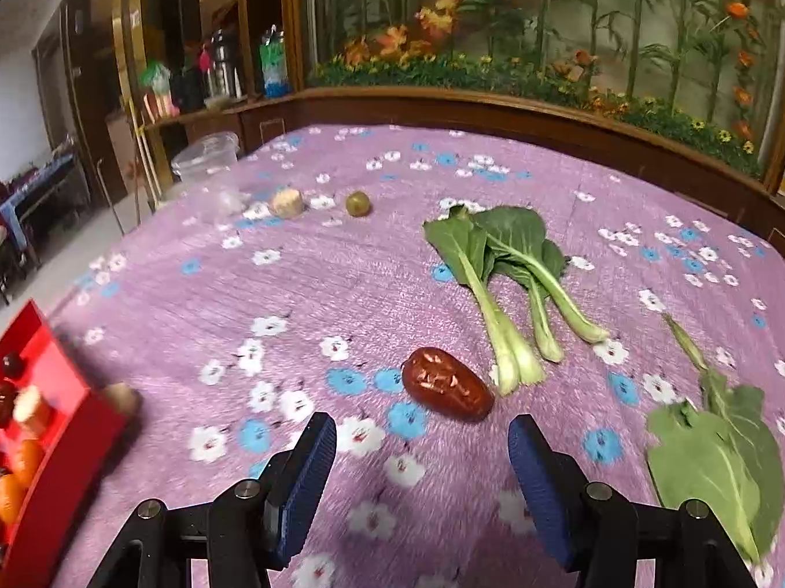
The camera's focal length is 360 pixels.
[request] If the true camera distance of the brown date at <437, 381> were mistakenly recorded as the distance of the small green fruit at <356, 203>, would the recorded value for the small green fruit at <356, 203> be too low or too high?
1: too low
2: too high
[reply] 1: too low
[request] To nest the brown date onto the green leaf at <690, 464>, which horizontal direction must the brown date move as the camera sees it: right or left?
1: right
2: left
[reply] 1: right
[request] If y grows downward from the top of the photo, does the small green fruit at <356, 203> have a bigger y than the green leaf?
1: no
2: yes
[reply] 1: no
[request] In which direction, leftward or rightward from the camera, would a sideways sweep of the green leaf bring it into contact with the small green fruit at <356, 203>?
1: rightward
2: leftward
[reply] 2: leftward
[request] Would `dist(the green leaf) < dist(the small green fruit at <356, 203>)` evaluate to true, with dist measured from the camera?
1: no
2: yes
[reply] 2: yes
